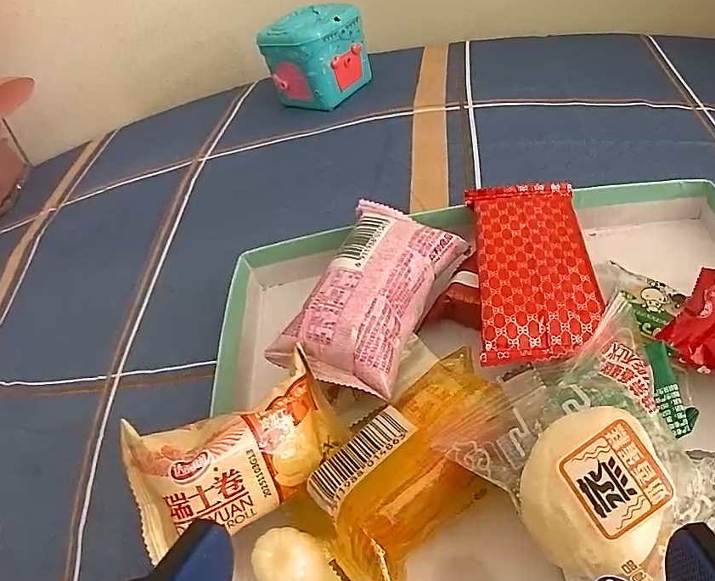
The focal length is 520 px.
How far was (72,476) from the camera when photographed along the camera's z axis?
276 millimetres

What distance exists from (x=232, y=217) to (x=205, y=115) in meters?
0.22

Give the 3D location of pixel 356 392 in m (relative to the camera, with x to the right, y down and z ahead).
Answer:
(-0.001, 0.047, 0.240)

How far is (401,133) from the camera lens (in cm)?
39.7

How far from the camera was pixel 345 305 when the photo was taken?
225mm

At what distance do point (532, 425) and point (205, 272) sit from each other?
263 millimetres

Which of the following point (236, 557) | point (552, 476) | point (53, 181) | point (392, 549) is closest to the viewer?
point (552, 476)

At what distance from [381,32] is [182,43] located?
24.2 cm

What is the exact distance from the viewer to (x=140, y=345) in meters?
0.33

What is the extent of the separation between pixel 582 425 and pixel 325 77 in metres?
0.39

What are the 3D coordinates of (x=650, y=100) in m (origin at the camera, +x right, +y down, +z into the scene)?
(0.236, -0.170, 0.369)

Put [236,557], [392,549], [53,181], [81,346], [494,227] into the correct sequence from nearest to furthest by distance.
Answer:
[392,549] → [236,557] → [494,227] → [81,346] → [53,181]

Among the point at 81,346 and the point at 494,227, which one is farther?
the point at 81,346

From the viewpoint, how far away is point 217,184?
16.62 inches

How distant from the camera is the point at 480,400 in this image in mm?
179

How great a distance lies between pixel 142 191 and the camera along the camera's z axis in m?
0.46

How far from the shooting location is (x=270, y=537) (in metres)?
0.18

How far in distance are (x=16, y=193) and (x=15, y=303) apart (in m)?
0.28

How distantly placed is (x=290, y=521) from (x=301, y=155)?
294 millimetres

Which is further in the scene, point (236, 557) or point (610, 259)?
point (610, 259)

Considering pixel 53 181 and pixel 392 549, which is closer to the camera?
pixel 392 549

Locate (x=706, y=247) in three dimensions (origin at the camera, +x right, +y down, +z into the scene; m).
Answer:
(0.204, -0.033, 0.260)

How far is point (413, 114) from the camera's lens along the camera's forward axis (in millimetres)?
411
